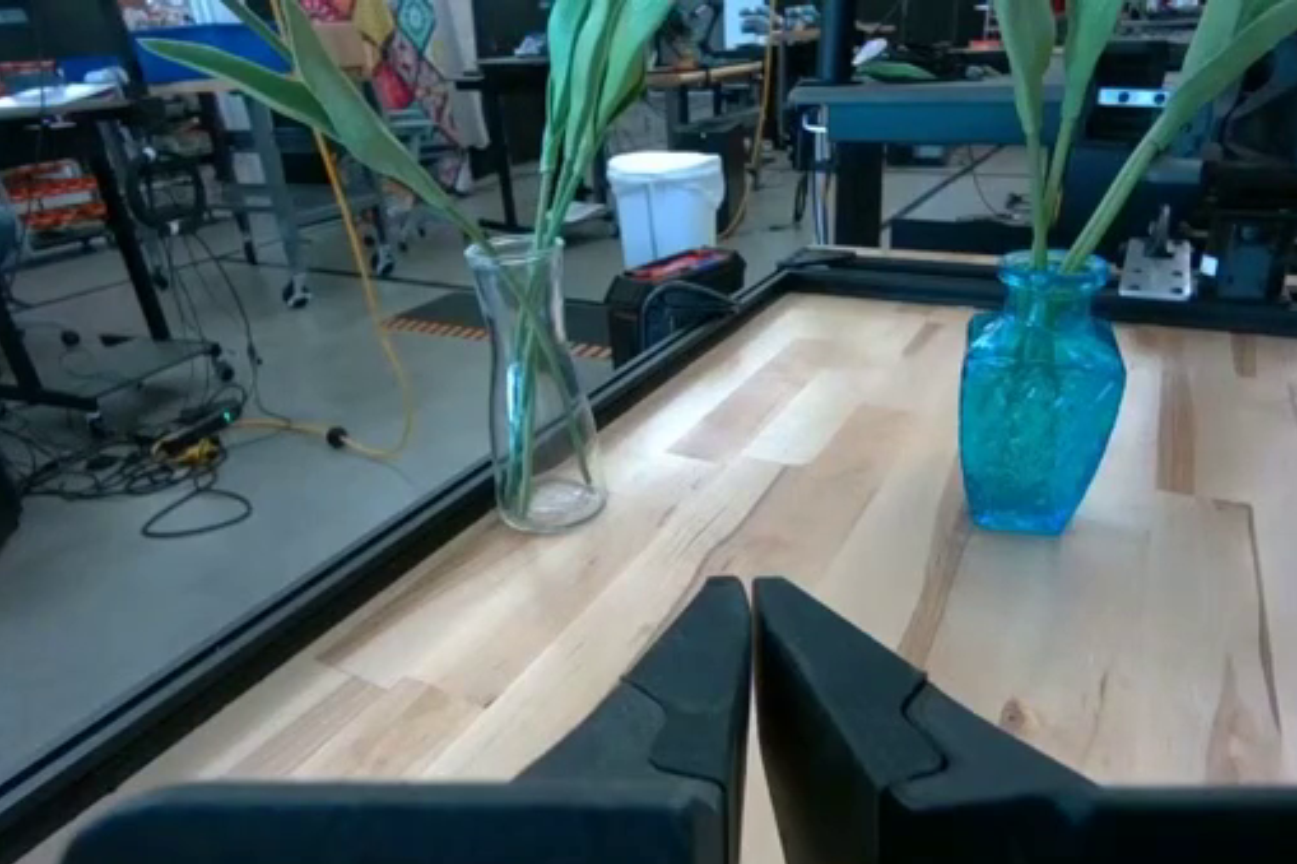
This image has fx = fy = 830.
Q: What length does the blue vase near [1043, 370] have in cm?
A: about 12.8 cm
Q: open gripper how much for the blue vase near [1043, 370] in cm?
A: about 6.7 cm
Q: How far away from the viewer does the blue vase near [1043, 370] sit in cm?
A: about 35.8 cm
